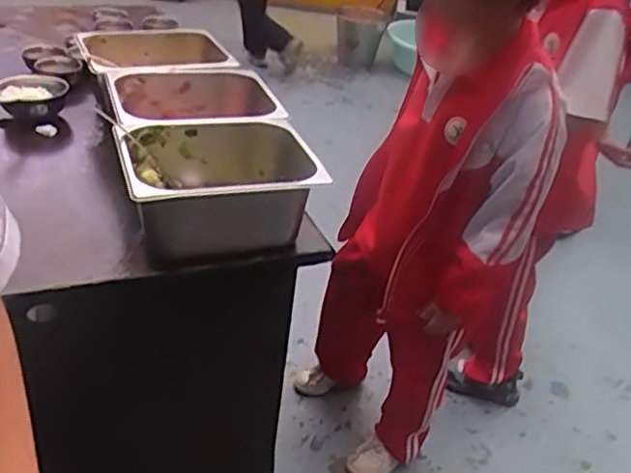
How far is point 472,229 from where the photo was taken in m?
1.181

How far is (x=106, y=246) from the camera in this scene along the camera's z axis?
114.1 cm

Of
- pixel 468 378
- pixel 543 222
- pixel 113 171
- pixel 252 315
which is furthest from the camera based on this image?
pixel 468 378

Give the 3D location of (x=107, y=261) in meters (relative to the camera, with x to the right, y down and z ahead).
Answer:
(-0.355, 0.042, 1.104)

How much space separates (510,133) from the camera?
1.142 m

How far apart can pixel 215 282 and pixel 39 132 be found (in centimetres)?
58.2

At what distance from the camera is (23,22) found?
2205mm

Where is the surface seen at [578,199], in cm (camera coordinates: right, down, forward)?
(60.1, -8.5, 147.7)

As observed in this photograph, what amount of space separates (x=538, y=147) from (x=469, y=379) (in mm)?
954

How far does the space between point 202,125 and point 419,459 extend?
1.022 metres

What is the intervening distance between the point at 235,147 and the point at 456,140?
1.396 feet

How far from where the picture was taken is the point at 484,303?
3.872ft

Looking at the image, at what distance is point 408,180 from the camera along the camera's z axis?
4.199ft

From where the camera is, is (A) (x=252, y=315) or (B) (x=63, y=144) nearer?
(A) (x=252, y=315)

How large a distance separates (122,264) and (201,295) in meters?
0.153

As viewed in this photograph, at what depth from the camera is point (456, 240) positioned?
120.3 centimetres

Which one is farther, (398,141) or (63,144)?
(63,144)

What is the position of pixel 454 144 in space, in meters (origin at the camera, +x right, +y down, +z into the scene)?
(0.254, -0.169, 1.181)

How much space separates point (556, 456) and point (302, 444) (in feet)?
2.278

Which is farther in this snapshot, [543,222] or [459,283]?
[543,222]

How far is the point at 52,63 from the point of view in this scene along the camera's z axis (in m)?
1.660

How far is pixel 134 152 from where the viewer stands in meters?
1.153

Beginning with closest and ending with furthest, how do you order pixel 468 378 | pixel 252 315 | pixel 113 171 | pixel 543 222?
pixel 252 315 → pixel 113 171 → pixel 543 222 → pixel 468 378
